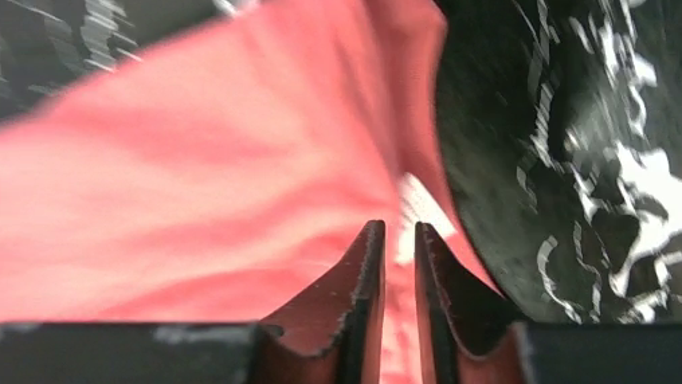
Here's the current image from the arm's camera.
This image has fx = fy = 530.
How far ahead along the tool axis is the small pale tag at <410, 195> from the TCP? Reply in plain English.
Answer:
The forward offset of the small pale tag at <410, 195> from the gripper's fingertips along the gripper's pointing direction is 4.2 centimetres.
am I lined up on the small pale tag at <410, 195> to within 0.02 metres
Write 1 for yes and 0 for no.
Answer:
0
